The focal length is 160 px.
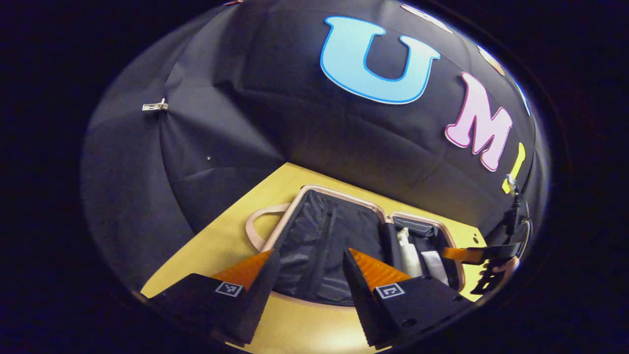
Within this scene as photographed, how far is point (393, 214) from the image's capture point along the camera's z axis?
39.1 cm

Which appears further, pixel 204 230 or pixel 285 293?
pixel 204 230

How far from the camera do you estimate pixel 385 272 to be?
8.9 centimetres

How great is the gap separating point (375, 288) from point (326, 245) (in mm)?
222

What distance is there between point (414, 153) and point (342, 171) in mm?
251

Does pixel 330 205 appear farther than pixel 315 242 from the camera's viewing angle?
Yes

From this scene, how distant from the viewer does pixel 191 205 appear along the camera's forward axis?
1.406ft

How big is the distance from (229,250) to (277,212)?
158 millimetres

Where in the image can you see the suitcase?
[337,196]

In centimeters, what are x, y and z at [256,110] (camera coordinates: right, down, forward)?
(-19.7, -25.1, 43.7)

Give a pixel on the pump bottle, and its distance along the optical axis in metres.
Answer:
[407,248], 0.311 metres

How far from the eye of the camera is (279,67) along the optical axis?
313mm

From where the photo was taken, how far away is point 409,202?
1.764 ft

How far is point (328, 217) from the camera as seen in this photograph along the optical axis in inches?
13.77

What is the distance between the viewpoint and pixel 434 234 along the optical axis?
1.191ft

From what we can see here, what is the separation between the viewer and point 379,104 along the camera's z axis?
332 mm

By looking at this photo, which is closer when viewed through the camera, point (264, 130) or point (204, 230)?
point (204, 230)

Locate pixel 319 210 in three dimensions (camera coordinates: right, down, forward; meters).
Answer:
(0.004, 0.080, 0.362)

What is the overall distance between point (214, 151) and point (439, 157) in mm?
743
